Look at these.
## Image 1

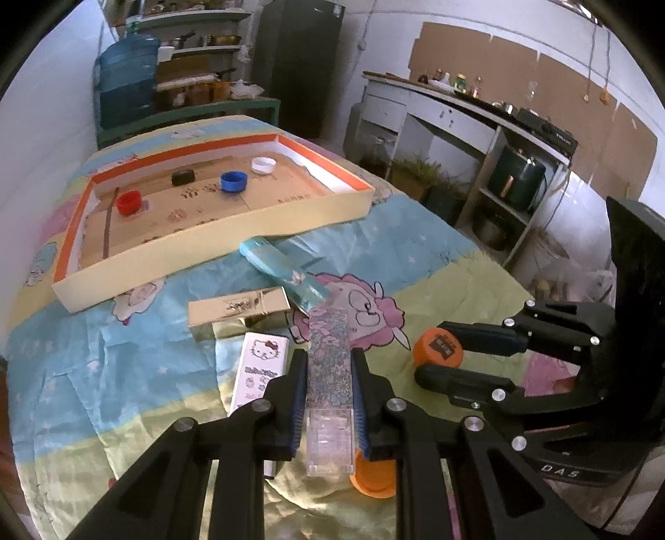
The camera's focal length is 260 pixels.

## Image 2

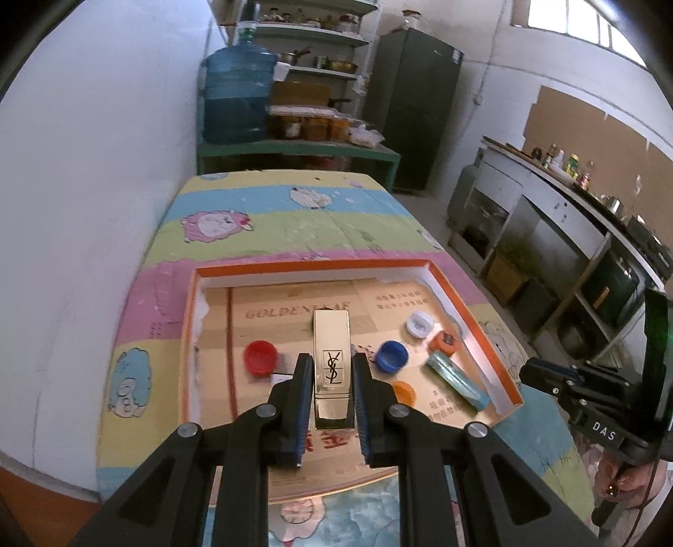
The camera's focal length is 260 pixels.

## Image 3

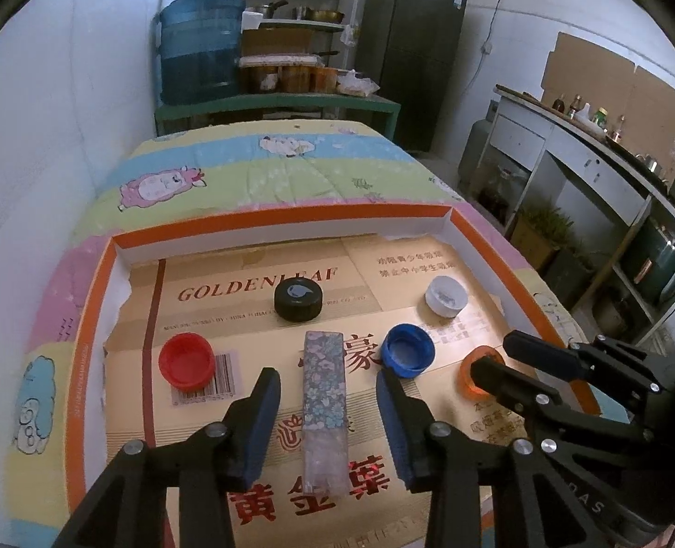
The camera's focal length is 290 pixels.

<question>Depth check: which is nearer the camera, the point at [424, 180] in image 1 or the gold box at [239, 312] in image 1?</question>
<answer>the gold box at [239, 312] in image 1</answer>
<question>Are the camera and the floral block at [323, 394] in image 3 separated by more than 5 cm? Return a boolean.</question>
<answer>true</answer>
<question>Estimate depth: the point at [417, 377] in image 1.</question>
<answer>13 cm</answer>
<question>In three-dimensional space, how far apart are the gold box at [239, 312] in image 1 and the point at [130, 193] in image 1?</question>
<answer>21 cm</answer>
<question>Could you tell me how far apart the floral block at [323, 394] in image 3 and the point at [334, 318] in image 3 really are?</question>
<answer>6 cm</answer>
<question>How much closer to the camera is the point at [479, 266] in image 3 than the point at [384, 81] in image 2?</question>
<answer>122 cm</answer>
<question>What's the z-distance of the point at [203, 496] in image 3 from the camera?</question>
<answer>5 cm</answer>
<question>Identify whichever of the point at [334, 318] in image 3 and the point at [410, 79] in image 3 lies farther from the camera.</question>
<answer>the point at [410, 79] in image 3</answer>
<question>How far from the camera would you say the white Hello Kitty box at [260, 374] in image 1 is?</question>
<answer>12 cm</answer>
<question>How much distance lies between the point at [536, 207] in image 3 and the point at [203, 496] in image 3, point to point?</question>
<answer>150 cm</answer>
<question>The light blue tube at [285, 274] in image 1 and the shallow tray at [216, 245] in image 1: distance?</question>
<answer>6 cm</answer>
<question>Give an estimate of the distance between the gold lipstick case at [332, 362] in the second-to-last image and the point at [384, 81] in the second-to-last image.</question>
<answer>215 cm</answer>
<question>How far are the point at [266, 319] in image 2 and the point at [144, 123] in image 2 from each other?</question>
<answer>38 cm</answer>
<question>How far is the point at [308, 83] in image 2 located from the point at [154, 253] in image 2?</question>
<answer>93 cm</answer>
